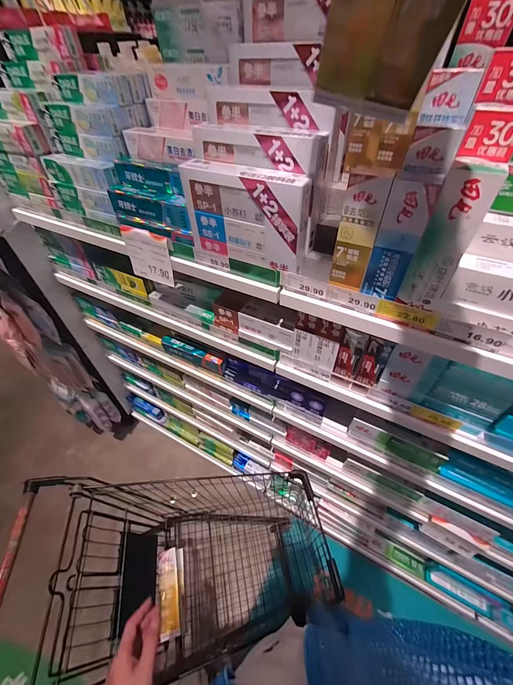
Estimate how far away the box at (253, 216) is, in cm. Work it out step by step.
Opposite edges: (183, 193), (311, 193)
Real size: about 23.3 cm
Apparent size = 311 - 183 = 128 px
Focal length: about 280 px
Distance from the camera = focal length * real size / apparent size = 280 * 23.3 / 128 = 51.0 cm
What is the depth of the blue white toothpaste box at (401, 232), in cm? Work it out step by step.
Opposite edges: (418, 181), (378, 298)
Real size: about 18.3 cm
Apparent size = sqrt((418 - 378)^2 + (298 - 181)^2) = 124 px
Distance from the camera = focal length * real size / apparent size = 280 * 18.3 / 124 = 41.3 cm
